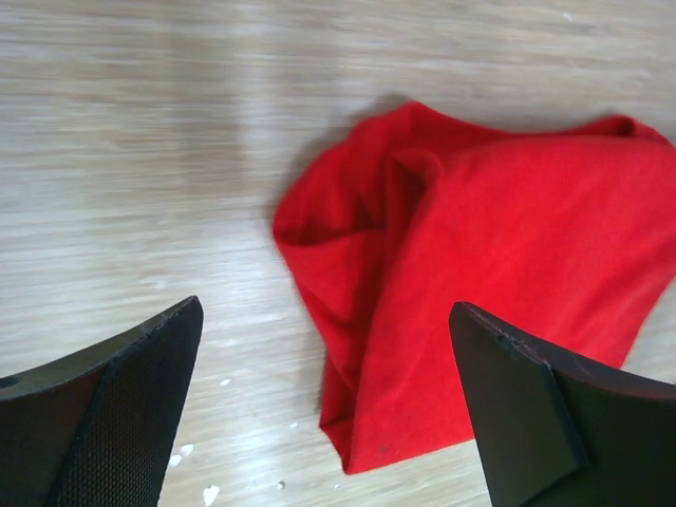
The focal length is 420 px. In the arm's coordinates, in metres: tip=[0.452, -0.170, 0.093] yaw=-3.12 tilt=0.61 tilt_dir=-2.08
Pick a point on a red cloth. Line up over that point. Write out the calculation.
Red cloth: at (433, 210)
Where the gripper would land: (290, 252)
Offset right in the picture: about 0.062 m
Offset up in the picture: about 0.022 m
Picture right, in the arm's axes = (cos(yaw), sin(yaw)) = (cos(-3.12), sin(-3.12)) = (-1.000, -0.022)
Picture up, in the arm's axes = (-sin(yaw), cos(yaw)) = (0.022, -1.000)
Move = offset right * picture right + offset up * picture up = 0.062 * (-1.000, -0.022) + 0.022 * (0.022, -1.000) = (-0.062, -0.023) m
Goal = tip + move = (0.452, -0.170) + (-0.062, -0.023) = (0.390, -0.193) m
Distance to move = sqrt((-0.062)^2 + (-0.023)^2) = 0.066 m
Already lined up (within 0.02 m)? 0.066 >= 0.02, so no
